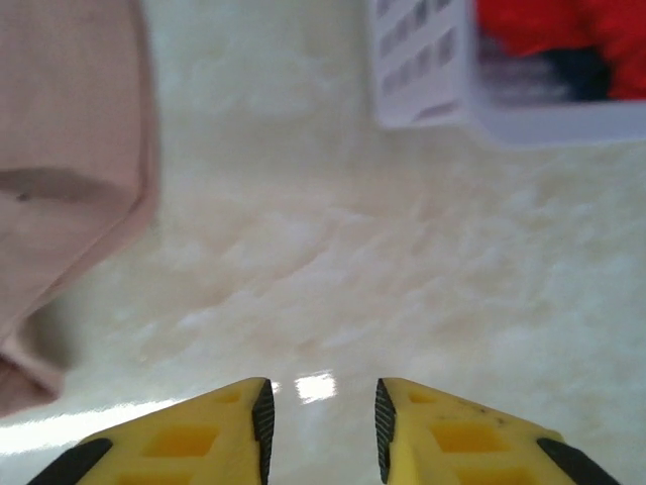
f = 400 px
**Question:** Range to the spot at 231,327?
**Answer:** 18.0 centimeters

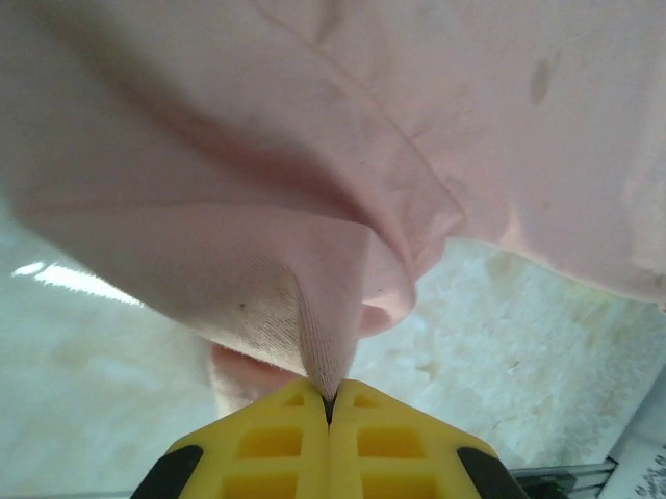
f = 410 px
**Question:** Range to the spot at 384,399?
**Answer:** 8.1 centimeters

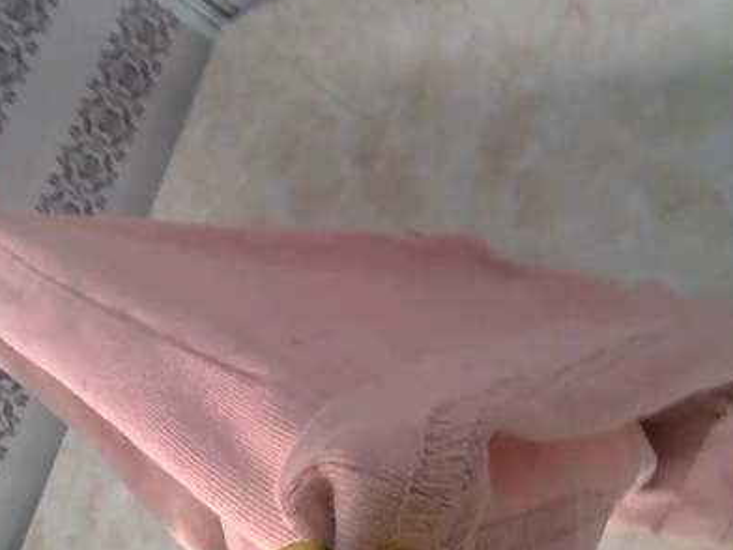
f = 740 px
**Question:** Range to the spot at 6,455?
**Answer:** 77.7 centimeters

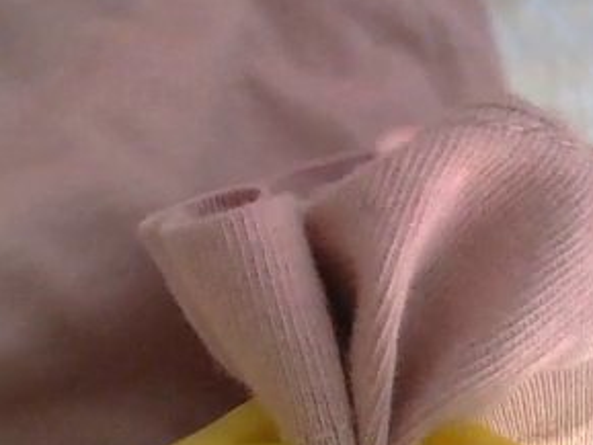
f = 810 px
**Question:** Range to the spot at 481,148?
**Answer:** 8.0 centimeters

